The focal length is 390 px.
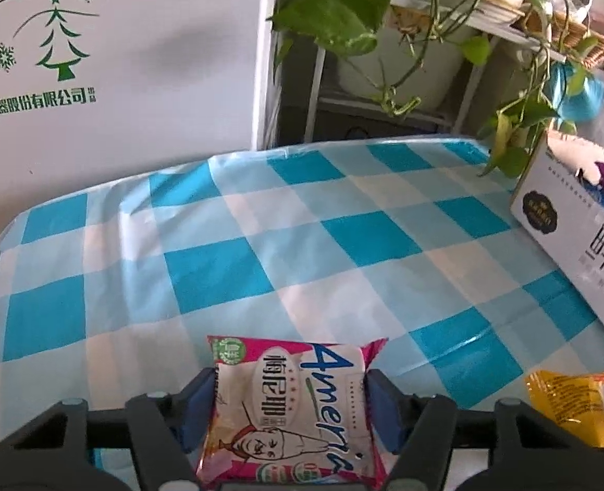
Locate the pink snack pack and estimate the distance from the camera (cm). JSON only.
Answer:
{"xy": [293, 417], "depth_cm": 13.2}

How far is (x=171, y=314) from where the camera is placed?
20.1 centimetres

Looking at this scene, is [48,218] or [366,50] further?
[48,218]

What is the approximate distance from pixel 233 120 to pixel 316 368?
25.4 cm

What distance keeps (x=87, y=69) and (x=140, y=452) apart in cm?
34.2

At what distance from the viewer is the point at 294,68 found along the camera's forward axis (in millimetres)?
560

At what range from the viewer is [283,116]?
2.002 ft

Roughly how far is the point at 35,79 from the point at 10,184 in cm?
15.5

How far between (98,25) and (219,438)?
327 millimetres

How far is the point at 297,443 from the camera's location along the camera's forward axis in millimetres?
125

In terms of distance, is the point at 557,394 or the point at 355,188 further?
the point at 355,188

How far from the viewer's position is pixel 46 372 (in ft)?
0.526

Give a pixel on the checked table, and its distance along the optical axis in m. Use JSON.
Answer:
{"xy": [214, 273], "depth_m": 0.229}

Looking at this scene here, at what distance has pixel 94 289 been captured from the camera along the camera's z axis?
21.0 centimetres

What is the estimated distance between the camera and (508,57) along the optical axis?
1.466 ft

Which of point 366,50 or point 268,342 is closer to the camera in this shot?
point 268,342

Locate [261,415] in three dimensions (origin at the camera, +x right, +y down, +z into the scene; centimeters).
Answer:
(-1.5, 6.2, 13.2)

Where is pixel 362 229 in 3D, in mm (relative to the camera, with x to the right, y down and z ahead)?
(44, -12, 280)

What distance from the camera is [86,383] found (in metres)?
0.160
